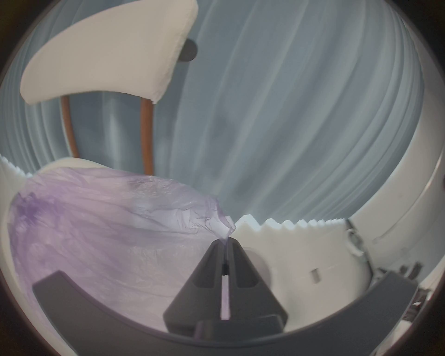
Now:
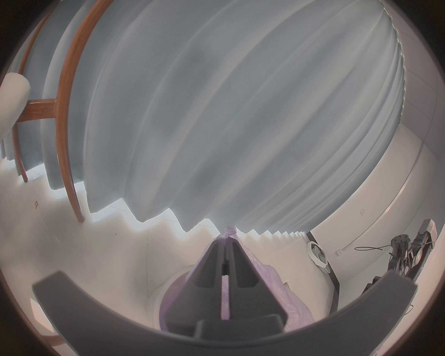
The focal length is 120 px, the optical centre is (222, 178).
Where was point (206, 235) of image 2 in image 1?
[246, 227]
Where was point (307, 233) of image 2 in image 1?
[347, 220]
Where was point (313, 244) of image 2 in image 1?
[351, 232]
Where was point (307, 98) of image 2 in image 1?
[312, 118]
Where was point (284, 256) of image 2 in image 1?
[319, 244]
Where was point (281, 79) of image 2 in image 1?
[286, 108]
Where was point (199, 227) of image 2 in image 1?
[241, 222]
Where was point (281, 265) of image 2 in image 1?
[314, 252]
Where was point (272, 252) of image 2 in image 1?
[307, 240]
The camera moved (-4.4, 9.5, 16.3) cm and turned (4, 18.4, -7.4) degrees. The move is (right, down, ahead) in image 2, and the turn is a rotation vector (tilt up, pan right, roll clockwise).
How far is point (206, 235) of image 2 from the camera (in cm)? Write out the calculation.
In image 1: (246, 227)
Lens distortion: small
Corrected for the turn = (246, 227) rotated by (-4, -18.4, 7.4) degrees = (200, 237)
Disparity in x = 200 - 206 = -6 px, too small to triangulate
Depth ~ 71.4 cm
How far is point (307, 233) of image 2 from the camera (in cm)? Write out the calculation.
In image 1: (347, 220)
Lens distortion: too large to triangulate
Depth ~ 163.2 cm
